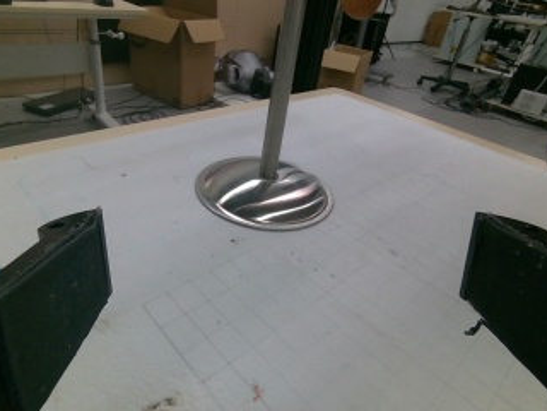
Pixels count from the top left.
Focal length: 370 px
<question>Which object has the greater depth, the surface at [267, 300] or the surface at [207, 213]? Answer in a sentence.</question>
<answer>The surface at [207, 213] is the more distant one.</answer>
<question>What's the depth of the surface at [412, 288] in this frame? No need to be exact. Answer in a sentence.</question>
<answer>Its depth is about 31 centimetres.</answer>
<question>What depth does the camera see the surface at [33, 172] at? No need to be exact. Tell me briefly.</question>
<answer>Depth: 36 centimetres.</answer>
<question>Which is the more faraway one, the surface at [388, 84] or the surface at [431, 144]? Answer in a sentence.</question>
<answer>The surface at [388, 84] is farther.</answer>
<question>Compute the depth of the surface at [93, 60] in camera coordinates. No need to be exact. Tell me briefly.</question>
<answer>176 centimetres.</answer>
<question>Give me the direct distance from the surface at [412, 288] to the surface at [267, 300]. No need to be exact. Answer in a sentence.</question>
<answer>I get 12 centimetres.</answer>
